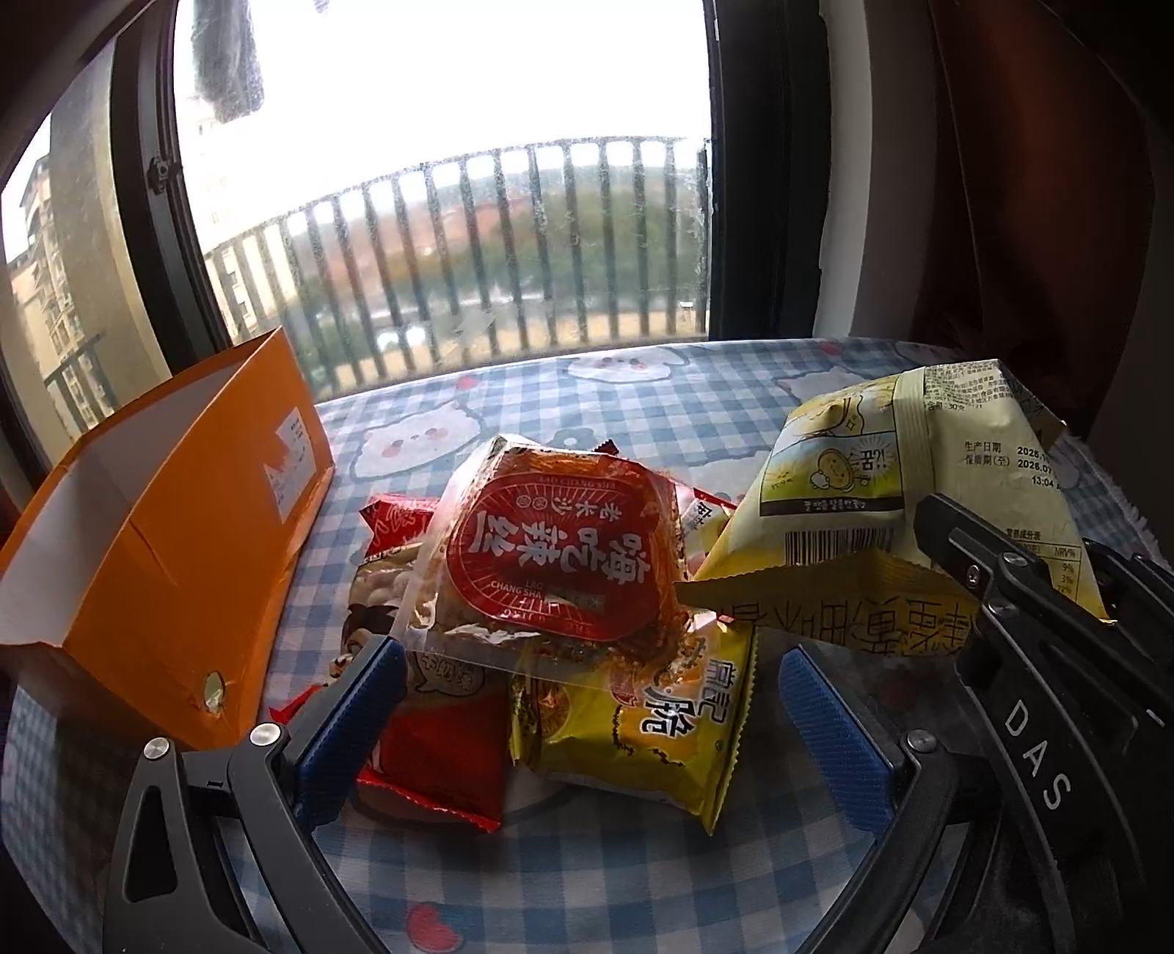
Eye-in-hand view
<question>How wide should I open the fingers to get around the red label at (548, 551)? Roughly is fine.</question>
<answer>7 cm</answer>
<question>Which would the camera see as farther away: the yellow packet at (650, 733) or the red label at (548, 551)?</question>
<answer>the red label</answer>
